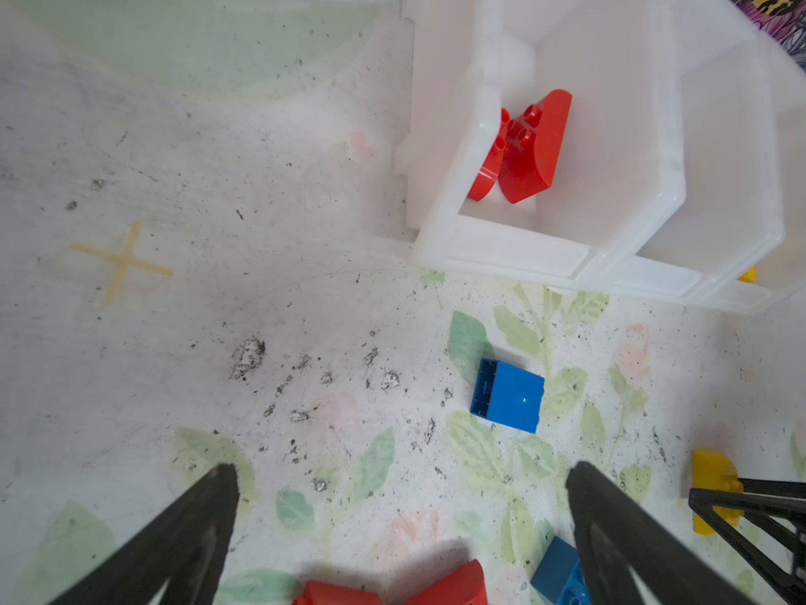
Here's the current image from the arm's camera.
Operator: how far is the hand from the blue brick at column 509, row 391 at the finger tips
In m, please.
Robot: 0.110 m.
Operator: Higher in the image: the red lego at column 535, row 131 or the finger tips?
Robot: The red lego at column 535, row 131.
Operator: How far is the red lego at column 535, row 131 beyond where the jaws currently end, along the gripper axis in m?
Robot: 0.150 m.
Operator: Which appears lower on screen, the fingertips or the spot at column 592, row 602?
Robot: The spot at column 592, row 602.
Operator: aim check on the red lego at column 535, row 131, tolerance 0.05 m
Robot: No.
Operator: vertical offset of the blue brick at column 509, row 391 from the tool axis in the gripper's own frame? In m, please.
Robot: 0.043 m down.
